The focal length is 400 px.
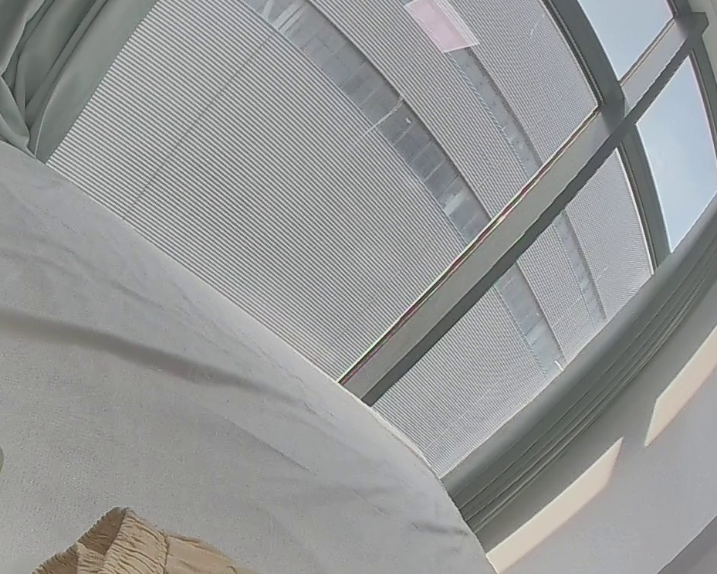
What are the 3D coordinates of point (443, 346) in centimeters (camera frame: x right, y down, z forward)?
(32.6, 21.4, 155.4)

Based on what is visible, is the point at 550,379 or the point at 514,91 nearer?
the point at 514,91

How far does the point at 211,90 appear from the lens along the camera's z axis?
1.074 m

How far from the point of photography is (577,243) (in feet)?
5.568

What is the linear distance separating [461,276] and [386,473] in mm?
871

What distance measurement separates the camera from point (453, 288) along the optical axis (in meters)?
1.545

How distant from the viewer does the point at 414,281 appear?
5.144 ft

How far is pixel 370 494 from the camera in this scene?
68.6 cm

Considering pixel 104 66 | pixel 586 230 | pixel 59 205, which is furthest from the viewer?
pixel 586 230

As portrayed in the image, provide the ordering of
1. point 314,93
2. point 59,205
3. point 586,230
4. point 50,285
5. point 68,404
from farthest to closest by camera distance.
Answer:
point 586,230
point 314,93
point 59,205
point 50,285
point 68,404

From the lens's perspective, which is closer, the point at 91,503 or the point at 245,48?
the point at 91,503

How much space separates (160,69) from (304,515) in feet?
3.767

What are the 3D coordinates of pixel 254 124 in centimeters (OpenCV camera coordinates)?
(-27.8, -48.3, 115.5)

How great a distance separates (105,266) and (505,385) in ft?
5.487

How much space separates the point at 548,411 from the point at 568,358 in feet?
0.951

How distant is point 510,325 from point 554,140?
30.10 inches

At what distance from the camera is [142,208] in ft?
3.524

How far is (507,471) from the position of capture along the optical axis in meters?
1.828

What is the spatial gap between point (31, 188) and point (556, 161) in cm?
173.7

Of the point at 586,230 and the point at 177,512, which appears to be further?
the point at 586,230

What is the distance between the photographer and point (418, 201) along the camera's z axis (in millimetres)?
1468

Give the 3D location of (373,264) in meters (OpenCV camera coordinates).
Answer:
(0.052, -0.079, 1.470)

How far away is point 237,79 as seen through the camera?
1.096 m
